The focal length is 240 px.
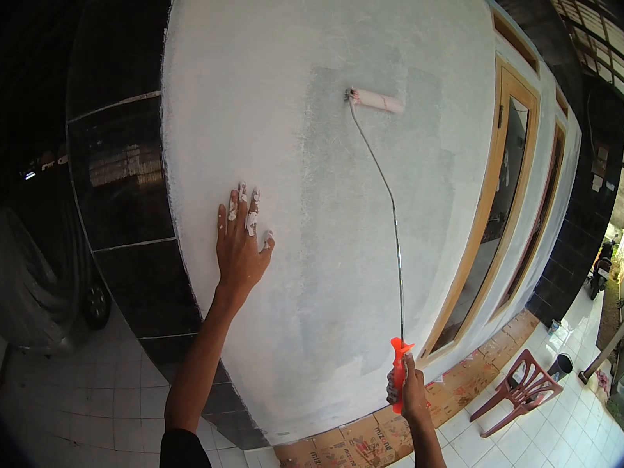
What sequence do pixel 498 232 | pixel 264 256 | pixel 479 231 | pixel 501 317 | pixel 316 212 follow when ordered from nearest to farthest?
1. pixel 264 256
2. pixel 316 212
3. pixel 479 231
4. pixel 498 232
5. pixel 501 317

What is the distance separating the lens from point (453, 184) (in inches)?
22.41

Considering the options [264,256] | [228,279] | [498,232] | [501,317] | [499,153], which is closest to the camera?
[228,279]

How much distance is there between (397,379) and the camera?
1.149 feet

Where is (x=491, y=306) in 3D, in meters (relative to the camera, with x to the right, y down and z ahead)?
(1.187, 0.478, 1.215)

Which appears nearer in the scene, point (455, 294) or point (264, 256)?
point (264, 256)

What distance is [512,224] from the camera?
85.5 cm

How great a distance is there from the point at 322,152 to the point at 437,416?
6.174ft

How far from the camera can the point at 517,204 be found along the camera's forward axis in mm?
797

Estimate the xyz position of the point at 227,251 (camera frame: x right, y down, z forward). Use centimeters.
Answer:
(-13.8, 2.8, 37.3)

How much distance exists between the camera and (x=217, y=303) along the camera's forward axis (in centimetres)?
35.0

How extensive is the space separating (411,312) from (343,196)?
1.788 ft

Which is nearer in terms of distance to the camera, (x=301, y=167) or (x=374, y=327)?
(x=301, y=167)

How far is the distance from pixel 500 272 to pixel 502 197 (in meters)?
0.554

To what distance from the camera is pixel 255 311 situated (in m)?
0.521

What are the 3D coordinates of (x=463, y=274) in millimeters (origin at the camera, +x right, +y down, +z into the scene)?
(596, 158, 805)

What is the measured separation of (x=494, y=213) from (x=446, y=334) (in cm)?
148.6

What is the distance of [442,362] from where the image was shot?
1.337 m

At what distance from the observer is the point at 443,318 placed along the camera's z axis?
927 mm

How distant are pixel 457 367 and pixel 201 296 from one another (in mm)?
2093

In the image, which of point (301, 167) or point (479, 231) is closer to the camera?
point (301, 167)

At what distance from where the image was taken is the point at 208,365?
32.3cm

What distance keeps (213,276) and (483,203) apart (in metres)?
0.829
